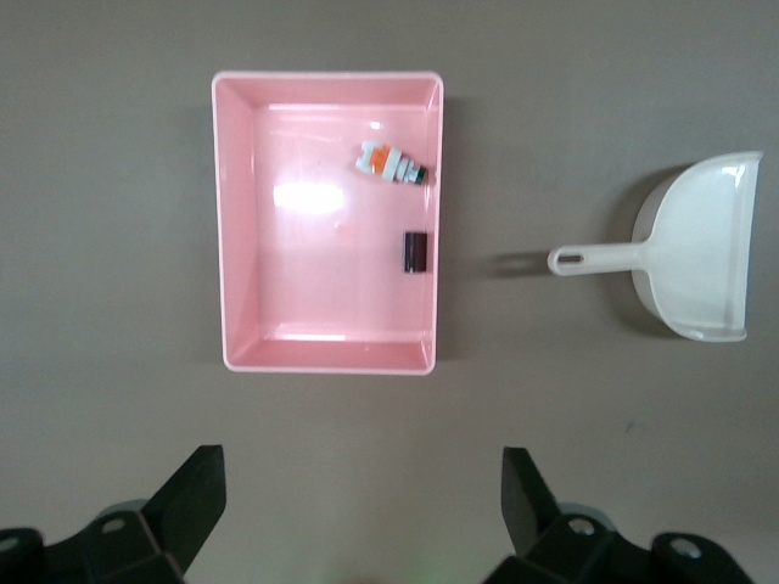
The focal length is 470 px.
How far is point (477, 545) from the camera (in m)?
0.670
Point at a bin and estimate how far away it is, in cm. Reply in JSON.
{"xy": [240, 232], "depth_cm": 56.1}
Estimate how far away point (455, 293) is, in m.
0.622
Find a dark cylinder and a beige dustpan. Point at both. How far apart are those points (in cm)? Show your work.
Dark cylinder: at (415, 253), depth ≈ 58.8 cm
Beige dustpan: at (701, 262), depth ≈ 61.0 cm
Difference in the image plane ≈ 37.4 cm
Depth difference = 61.0 - 58.8 = 2.2 cm
Distance = sqrt(difference in the image plane^2 + depth difference^2) = sqrt(37.4^2 + 2.2^2) = 37.5 cm
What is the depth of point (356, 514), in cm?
66.5
